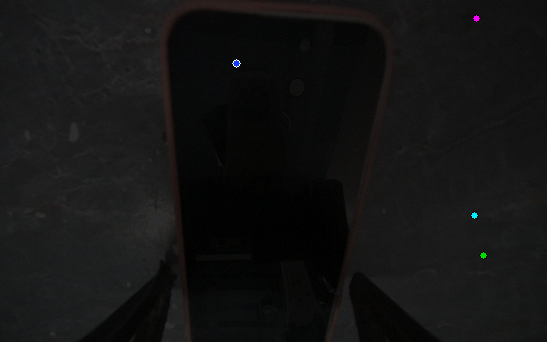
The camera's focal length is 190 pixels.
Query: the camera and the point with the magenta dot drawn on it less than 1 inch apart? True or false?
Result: False.
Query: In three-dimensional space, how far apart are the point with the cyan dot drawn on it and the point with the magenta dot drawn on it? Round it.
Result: 3 inches.
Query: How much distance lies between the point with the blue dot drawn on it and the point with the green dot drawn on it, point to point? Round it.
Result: 6 inches.
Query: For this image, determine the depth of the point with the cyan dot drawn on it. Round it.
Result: 4 inches.
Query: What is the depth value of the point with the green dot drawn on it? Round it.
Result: 4 inches.
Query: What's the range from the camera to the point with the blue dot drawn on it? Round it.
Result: 3 inches.
